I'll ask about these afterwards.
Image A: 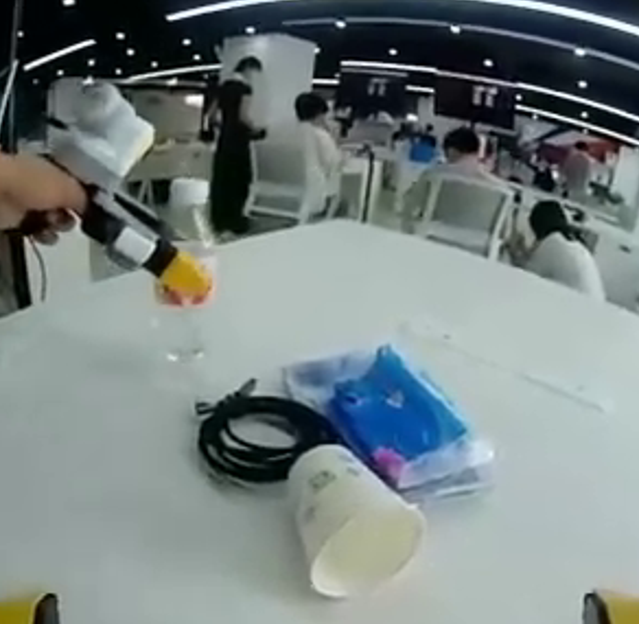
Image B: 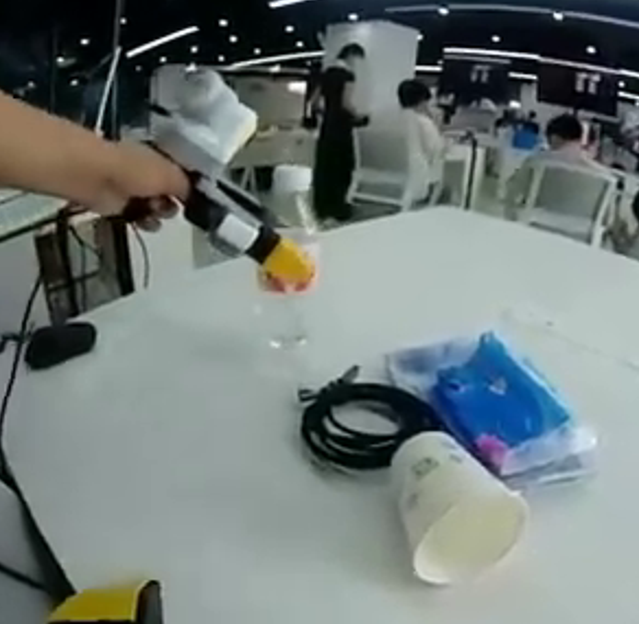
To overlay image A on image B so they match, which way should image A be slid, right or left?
Right.
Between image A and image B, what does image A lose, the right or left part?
Left.
